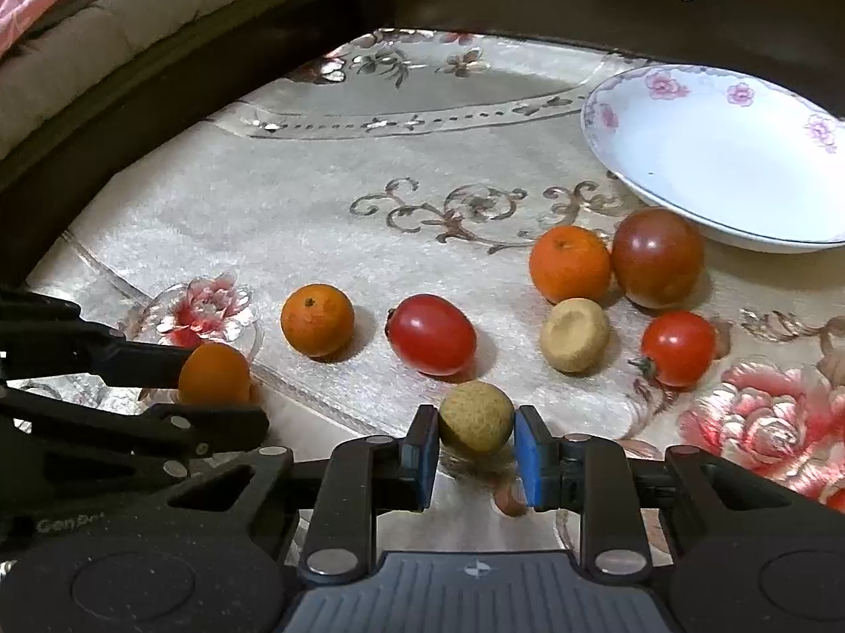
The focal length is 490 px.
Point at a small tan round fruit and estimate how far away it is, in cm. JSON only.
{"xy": [575, 335], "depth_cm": 18.1}
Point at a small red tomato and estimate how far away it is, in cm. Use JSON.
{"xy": [431, 335], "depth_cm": 18.1}
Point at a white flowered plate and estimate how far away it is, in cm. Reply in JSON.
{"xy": [730, 149], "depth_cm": 27.1}
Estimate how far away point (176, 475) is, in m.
0.10
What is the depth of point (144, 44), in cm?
26.4
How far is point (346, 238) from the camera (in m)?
0.25
